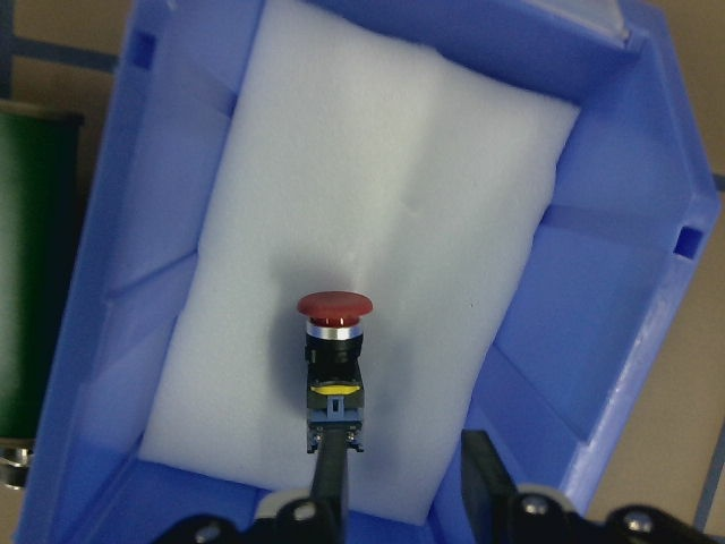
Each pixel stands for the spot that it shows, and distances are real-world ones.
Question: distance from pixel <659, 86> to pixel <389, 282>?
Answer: 164mm.

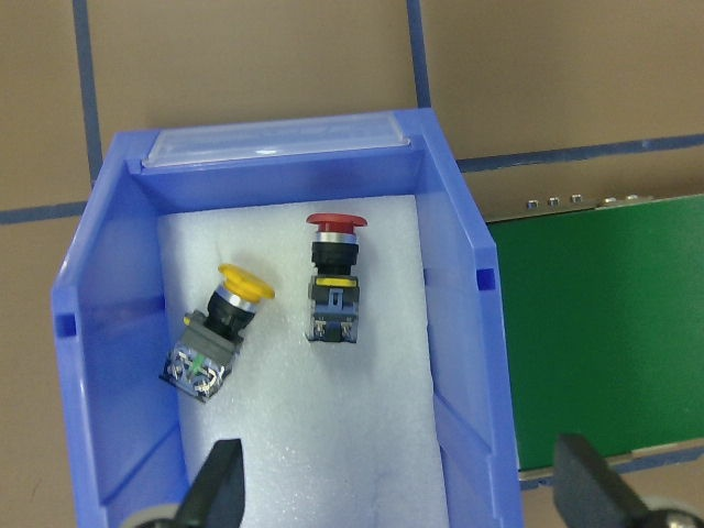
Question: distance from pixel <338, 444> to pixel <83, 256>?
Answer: 189mm.

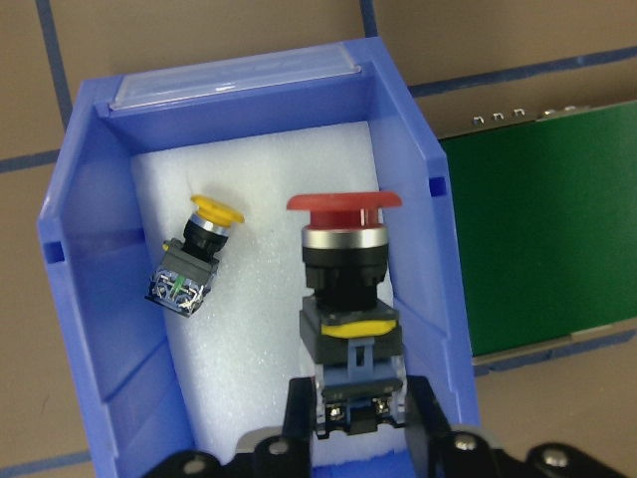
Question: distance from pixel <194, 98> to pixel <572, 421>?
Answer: 415mm.

